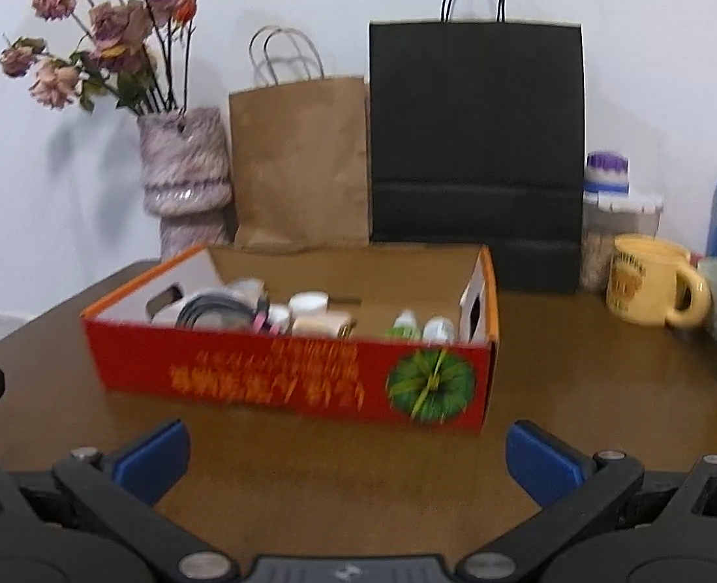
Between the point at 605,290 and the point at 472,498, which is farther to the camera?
the point at 605,290

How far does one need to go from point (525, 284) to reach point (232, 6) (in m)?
0.59

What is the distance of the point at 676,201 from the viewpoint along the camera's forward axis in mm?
598

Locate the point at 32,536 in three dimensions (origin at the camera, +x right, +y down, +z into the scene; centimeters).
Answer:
(-4.7, 3.5, 5.1)

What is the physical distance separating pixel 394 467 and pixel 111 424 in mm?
224

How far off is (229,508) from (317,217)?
449mm

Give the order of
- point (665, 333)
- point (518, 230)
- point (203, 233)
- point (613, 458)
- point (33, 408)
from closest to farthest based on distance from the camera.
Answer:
point (613, 458), point (33, 408), point (665, 333), point (518, 230), point (203, 233)

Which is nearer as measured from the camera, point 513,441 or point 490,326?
point 513,441

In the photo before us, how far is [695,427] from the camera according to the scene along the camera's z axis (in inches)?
11.66

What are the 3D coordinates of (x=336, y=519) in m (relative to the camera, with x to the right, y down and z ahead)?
(-0.012, 0.129, 0.254)

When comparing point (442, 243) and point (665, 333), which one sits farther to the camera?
point (442, 243)

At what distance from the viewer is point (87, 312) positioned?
0.37 metres

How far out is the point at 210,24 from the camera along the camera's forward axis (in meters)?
0.66

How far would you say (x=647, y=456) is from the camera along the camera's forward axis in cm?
27.8

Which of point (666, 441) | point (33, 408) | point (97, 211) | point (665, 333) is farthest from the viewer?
point (97, 211)

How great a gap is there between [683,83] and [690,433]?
52.2 centimetres

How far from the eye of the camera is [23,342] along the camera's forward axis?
1.598 feet

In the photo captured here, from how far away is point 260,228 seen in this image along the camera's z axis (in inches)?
27.24

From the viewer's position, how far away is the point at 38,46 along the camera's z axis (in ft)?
1.86

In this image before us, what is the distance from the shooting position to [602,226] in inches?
21.20

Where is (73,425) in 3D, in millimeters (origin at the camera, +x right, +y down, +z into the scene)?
(-232, 108, 335)

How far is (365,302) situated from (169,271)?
0.22m

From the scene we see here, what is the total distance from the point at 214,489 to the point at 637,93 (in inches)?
27.30
